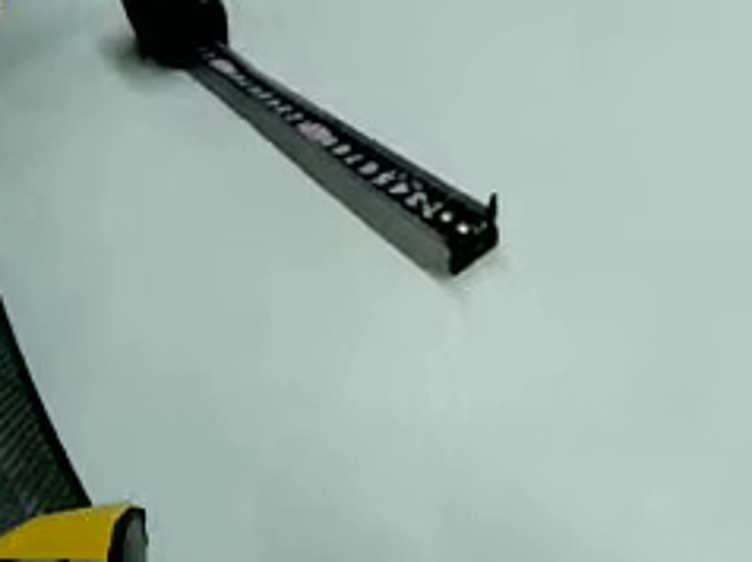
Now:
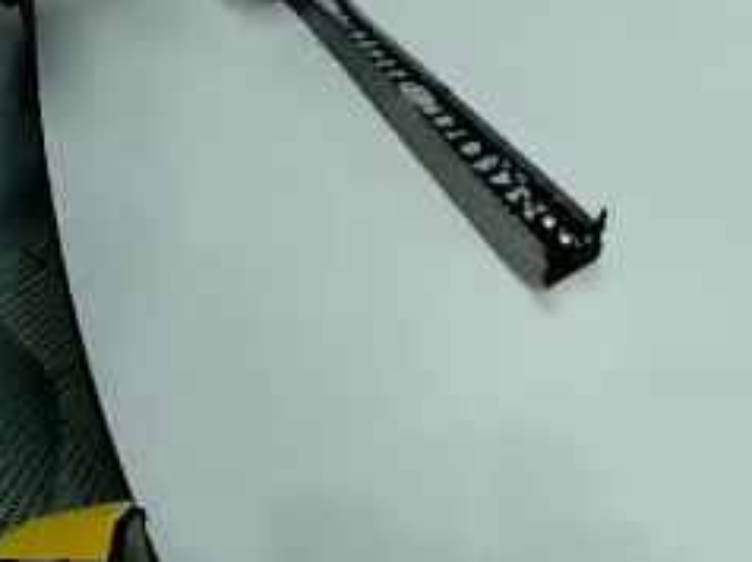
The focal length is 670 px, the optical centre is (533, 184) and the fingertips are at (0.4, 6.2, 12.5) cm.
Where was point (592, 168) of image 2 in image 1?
[481, 171]
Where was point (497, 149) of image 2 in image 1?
[393, 165]
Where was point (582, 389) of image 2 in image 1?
[499, 360]
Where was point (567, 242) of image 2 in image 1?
[466, 231]
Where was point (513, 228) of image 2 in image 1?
[415, 228]
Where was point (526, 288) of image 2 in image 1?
[433, 280]
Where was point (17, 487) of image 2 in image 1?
out of view
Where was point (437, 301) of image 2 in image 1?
[354, 303]
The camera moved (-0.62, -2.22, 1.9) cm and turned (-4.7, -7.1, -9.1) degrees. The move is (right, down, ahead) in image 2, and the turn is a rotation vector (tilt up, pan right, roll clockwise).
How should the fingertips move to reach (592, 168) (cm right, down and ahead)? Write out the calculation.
In image 1: (481, 171)
Lens distortion: small
With the camera's turn undone = (481, 171) rotated by (4.7, 7.1, 9.1) degrees = (571, 115)
Shift in y = 115 − 168 = -53 px
Pixels from centre = 115 − 184 = -69 px
Depth = (focal length × move down − pixels from centre × move ahead) / shift = (670 × (-2.22) − (-69) × 1.9) / (-53) = (-1487.4 − (-131.1)) / (-53) = -1356.3 / (-53) = 25.6 cm
Right of the camera = (x − centre x) × depth / focal length = (592 − 533) × 25.6 / 670 = 2.3 cm
Down from the camera = (y − centre y) × depth / focal length = (168 − 184) × 25.6 / 670 = -0.6 cm
Offset = (right, down, depth) − fingertips = (2.3, -0.6, 25.6) − (0.4, 6.2, 12.5) = (1.9, -6.8, 13.1) cm
Is that point where the fingertips would close? no
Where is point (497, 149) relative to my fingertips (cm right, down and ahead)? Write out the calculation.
In image 1: (393, 165)
Lens distortion: small
With the camera's turn undone = (393, 165) rotated by (4.7, 7.1, 9.1) degrees = (486, 96)
Shift in y = 96 − 149 = -53 px
Pixels from centre = 96 − 184 = -88 px
Depth = (focal length × move down − pixels from centre × move ahead) / shift = (670 × (-2.22) − (-88) × 1.9) / (-53) = (-1487.4 − (-167.2)) / (-53) = -1320.2 / (-53) = 24.9 cm
Right of the camera = (x − centre x) × depth / focal length = (497 − 533) × 24.9 / 670 = -1.3 cm
Down from the camera = (y − centre y) × depth / focal length = (149 − 184) × 24.9 / 670 = -1.3 cm
Offset = (right, down, depth) − fingertips = (-1.3, -1.3, 24.9) − (0.4, 6.2, 12.5) = (-1.7, -7.5, 12.4) cm
Is that point where the fingertips would close? no
